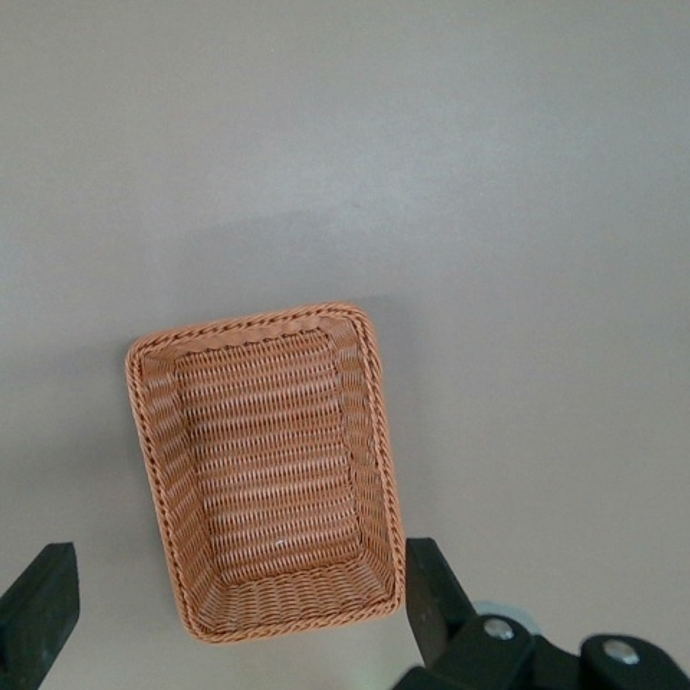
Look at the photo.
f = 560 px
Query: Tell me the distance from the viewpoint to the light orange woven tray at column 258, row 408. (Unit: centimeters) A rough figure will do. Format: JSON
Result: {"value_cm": 60}
